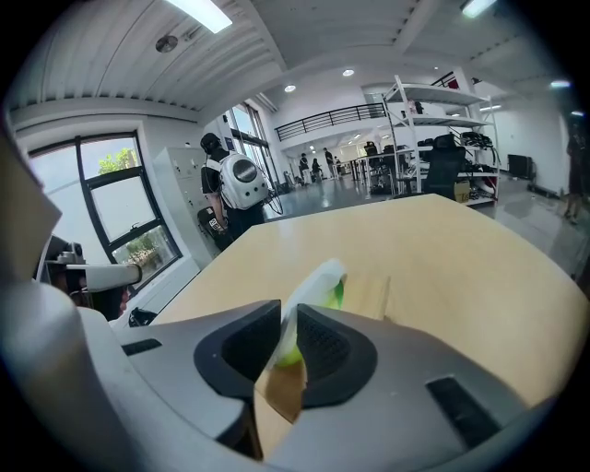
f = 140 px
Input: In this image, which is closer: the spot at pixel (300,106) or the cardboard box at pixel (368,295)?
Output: cardboard box at pixel (368,295)
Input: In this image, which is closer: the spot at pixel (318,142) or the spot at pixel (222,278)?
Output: spot at pixel (222,278)
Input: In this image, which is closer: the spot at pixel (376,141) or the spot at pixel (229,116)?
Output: spot at pixel (229,116)
